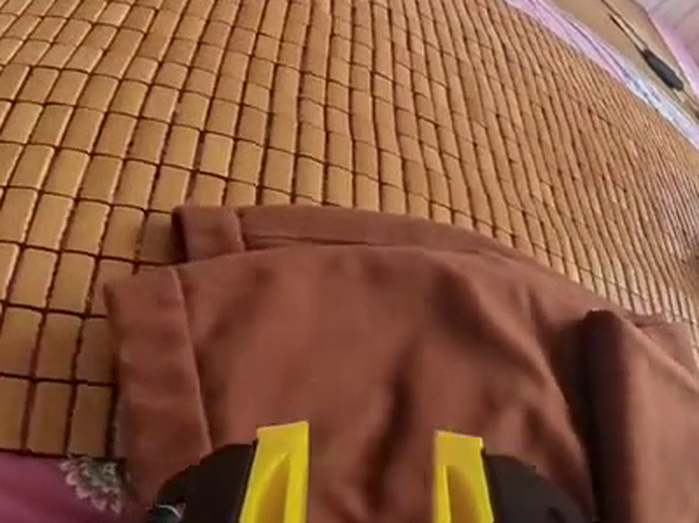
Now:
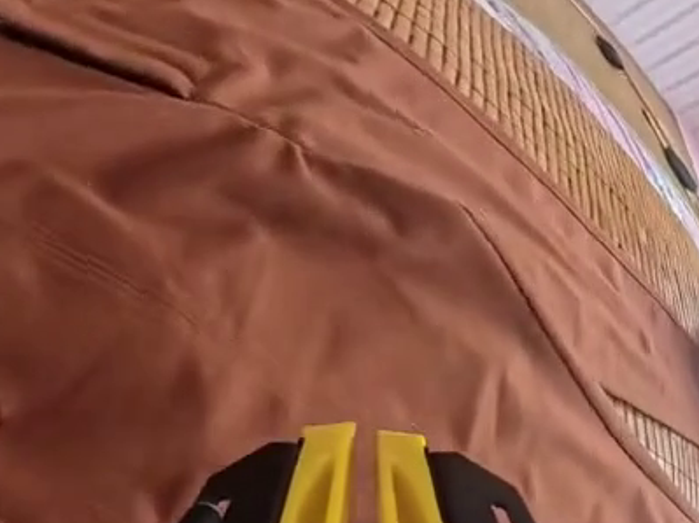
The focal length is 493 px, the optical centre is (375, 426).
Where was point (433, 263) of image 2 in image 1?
[413, 227]
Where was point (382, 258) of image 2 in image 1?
[365, 233]
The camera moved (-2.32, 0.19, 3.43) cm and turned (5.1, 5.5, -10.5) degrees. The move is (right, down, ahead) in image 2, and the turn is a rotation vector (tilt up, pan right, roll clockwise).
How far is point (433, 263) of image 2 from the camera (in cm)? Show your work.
In image 1: (413, 227)
Lens distortion: too large to triangulate
Depth ≈ 35.0 cm
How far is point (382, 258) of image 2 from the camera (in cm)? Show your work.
In image 1: (365, 233)
Lens distortion: too large to triangulate
Depth ≈ 33.0 cm
